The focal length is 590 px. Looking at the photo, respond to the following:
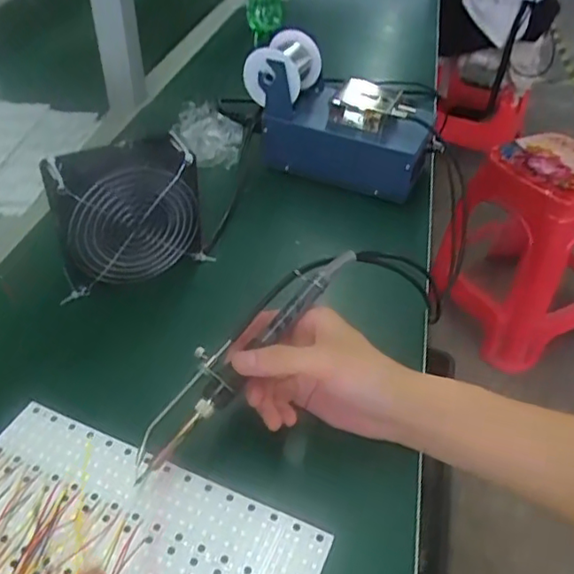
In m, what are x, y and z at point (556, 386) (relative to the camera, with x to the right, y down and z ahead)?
(0.714, 0.264, 1.567)

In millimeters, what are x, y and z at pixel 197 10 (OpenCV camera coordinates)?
(-214, -664, 1420)

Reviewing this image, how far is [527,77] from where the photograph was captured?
2.018m

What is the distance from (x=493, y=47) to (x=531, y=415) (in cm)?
184.0

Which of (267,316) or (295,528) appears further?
(267,316)

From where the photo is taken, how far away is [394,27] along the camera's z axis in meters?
1.285

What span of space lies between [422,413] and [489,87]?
2179 mm

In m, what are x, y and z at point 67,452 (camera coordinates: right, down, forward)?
(-0.151, 0.114, 0.409)

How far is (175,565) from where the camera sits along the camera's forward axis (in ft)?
1.166

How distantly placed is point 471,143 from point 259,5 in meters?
1.213

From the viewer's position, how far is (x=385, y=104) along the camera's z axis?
0.649 meters

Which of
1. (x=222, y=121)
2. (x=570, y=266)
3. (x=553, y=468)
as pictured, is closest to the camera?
(x=553, y=468)

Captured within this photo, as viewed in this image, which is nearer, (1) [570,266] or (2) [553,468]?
(2) [553,468]

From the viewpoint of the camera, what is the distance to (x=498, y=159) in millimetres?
1389

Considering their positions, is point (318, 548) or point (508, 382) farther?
point (508, 382)

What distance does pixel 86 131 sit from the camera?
29.61 inches

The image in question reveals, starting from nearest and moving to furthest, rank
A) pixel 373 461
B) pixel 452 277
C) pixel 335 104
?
pixel 373 461 → pixel 335 104 → pixel 452 277

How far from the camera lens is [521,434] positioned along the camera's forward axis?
0.387 m

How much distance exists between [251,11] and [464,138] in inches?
46.11

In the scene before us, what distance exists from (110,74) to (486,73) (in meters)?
1.709

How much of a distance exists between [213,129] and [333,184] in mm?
164

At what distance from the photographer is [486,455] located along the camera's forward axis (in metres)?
0.391

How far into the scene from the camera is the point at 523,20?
196.3 centimetres
